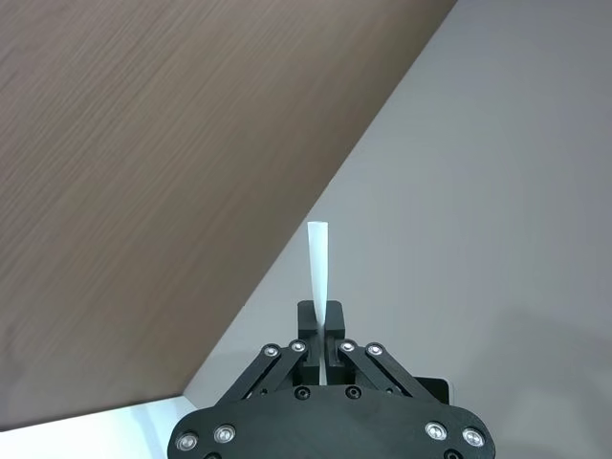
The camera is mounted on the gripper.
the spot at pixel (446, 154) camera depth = 31.8 inches.
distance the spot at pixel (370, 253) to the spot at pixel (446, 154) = 10.6 inches.
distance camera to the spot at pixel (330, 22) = 22.2 inches.
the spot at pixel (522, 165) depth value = 29.3 inches.
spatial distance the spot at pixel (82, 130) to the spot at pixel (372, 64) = 22.7 inches.
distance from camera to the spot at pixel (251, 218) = 27.1 inches.
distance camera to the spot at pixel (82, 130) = 13.7 inches.
